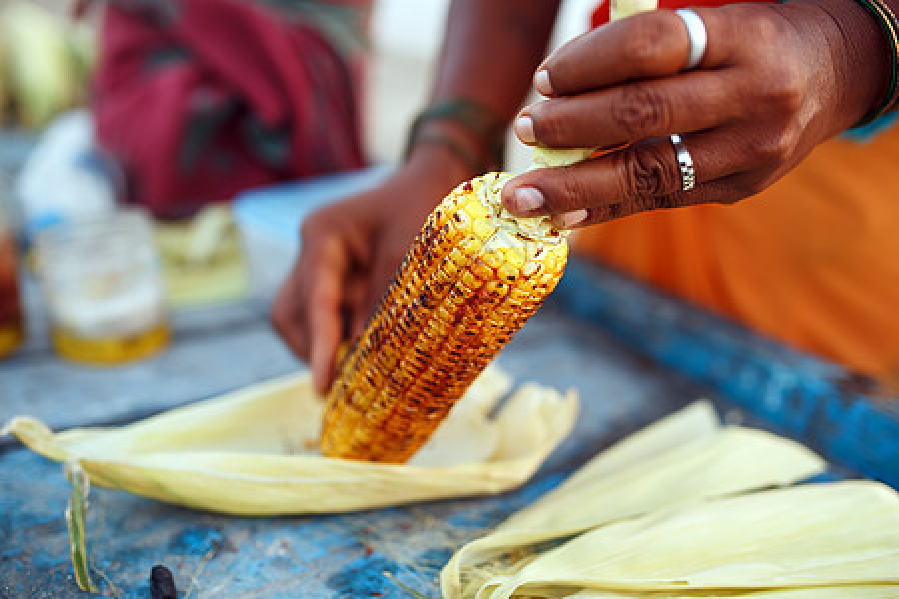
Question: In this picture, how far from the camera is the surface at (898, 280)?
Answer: 0.647 m

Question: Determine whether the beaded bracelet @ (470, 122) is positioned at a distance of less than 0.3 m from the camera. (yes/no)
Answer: no

